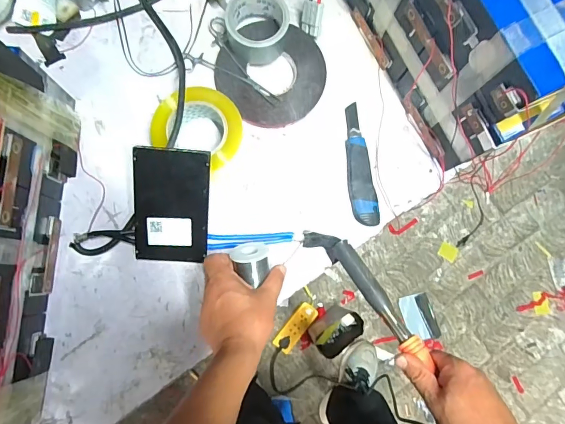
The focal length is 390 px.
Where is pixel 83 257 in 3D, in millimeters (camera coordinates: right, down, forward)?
(-292, 67, 569)

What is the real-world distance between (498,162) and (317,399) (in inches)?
40.84

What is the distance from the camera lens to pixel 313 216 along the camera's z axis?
0.602 meters

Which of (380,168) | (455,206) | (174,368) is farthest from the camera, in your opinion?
(455,206)

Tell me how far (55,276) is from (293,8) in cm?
56.0

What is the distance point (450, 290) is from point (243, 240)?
99.5 cm

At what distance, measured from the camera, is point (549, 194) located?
1412mm

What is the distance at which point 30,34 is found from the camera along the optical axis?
0.611 m

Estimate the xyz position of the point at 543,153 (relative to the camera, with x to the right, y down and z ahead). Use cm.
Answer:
(95.4, -21.5, 142.5)

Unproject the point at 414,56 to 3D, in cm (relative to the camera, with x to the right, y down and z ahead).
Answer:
(18.8, -22.1, 55.3)

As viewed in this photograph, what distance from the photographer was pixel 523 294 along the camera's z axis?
1.335 m

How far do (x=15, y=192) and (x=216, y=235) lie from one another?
25.4cm

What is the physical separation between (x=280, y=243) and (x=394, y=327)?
0.633 feet

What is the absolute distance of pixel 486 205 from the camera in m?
1.388

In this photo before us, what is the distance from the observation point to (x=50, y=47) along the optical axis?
0.607 m

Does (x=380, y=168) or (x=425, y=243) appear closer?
(x=380, y=168)

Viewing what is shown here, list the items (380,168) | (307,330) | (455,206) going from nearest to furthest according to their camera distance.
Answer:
1. (380,168)
2. (307,330)
3. (455,206)

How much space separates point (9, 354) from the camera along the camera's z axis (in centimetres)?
47.3

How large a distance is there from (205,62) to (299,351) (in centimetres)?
95.2

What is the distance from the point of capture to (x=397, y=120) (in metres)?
0.626

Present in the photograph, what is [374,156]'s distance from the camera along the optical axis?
23.99 inches

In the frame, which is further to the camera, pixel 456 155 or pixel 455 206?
pixel 455 206

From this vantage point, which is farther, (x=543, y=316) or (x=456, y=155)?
(x=543, y=316)
